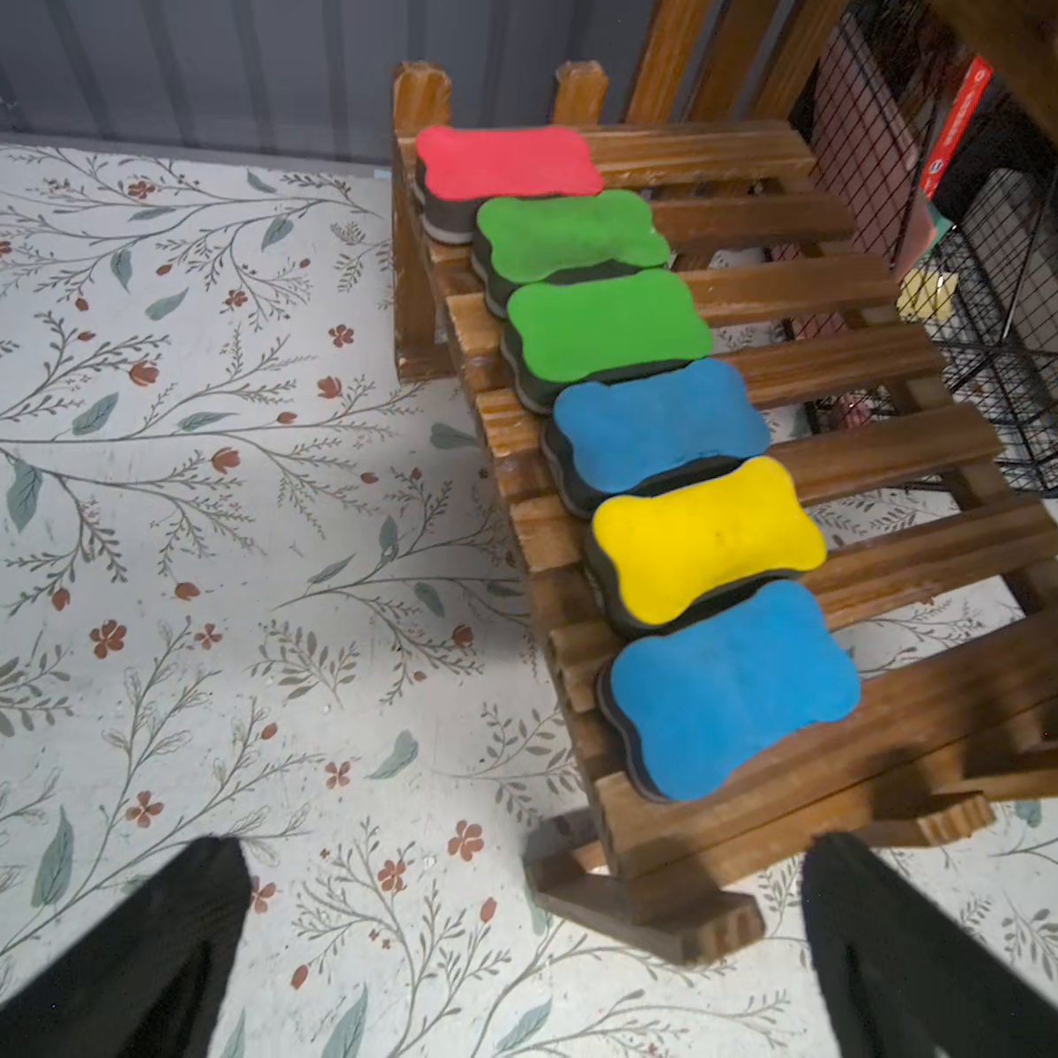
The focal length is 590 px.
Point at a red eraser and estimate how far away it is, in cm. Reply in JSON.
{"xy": [483, 163], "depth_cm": 22.5}
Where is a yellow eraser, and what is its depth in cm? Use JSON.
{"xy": [689, 541], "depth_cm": 17.1}
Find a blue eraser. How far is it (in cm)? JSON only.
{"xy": [712, 689], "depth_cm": 15.4}
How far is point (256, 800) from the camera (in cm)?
27.4
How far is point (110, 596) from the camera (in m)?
0.298
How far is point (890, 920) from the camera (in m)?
0.074
